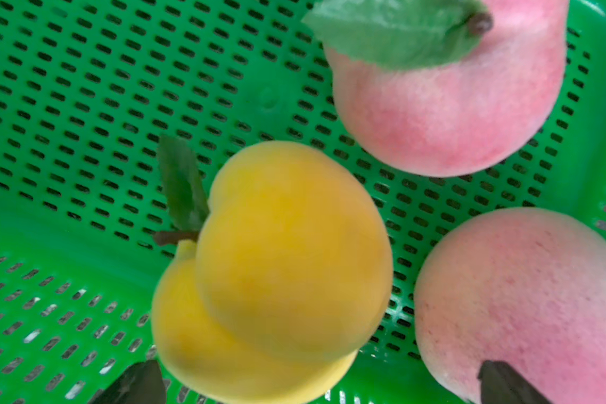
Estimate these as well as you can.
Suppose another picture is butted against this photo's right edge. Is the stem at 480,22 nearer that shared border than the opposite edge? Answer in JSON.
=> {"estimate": "yes"}
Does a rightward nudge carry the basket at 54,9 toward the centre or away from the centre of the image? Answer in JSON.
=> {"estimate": "toward the centre"}
